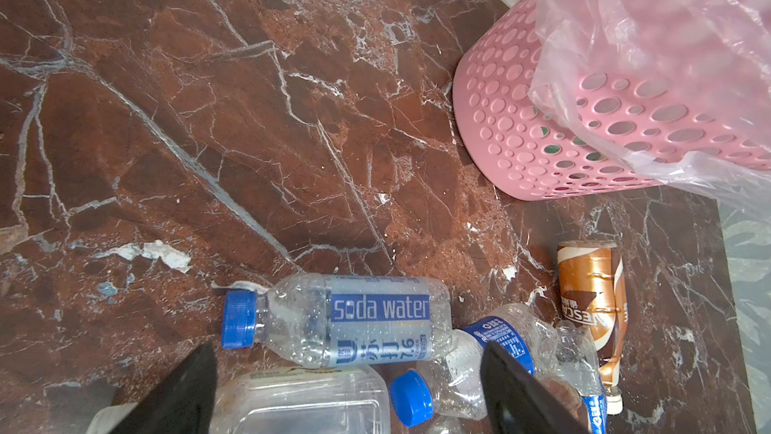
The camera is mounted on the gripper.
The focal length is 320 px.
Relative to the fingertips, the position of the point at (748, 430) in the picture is lower.
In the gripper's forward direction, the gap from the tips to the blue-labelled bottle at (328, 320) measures 8.4 cm.
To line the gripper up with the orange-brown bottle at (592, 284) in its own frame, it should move 26.2 cm right and 15.6 cm down.
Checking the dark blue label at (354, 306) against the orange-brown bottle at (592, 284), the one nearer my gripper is the dark blue label.
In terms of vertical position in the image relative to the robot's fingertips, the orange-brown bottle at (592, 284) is further up.
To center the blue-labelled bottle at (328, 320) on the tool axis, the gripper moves 1.0 cm left and 7.9 cm down.
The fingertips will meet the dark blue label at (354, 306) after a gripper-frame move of 0.6 cm right, 7.8 cm down and 9.4 cm forward.
